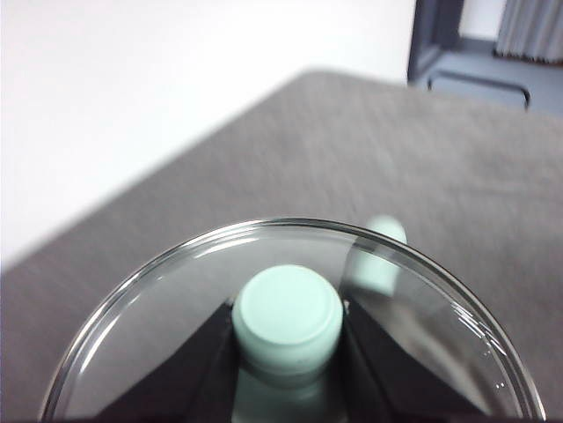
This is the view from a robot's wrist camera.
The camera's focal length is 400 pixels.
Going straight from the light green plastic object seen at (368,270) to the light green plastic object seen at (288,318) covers 3.7in.
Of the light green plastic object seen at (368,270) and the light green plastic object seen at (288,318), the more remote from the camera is the light green plastic object seen at (368,270).
